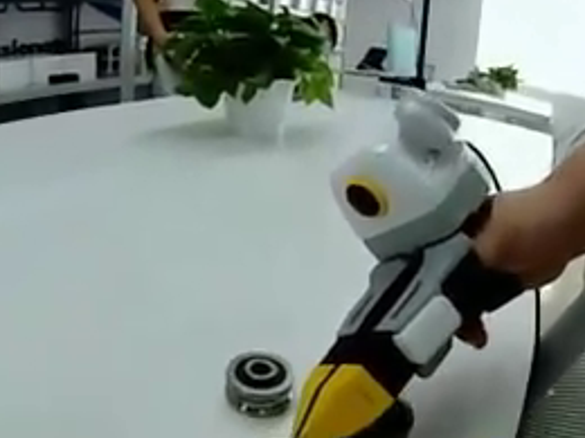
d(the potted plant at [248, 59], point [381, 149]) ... 71.5 cm
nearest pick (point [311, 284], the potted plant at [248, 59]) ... point [311, 284]
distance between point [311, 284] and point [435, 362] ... 19.4 cm
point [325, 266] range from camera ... 46.1 cm
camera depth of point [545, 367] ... 35.0 cm
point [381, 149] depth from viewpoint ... 25.4 cm
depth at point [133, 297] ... 37.8 cm
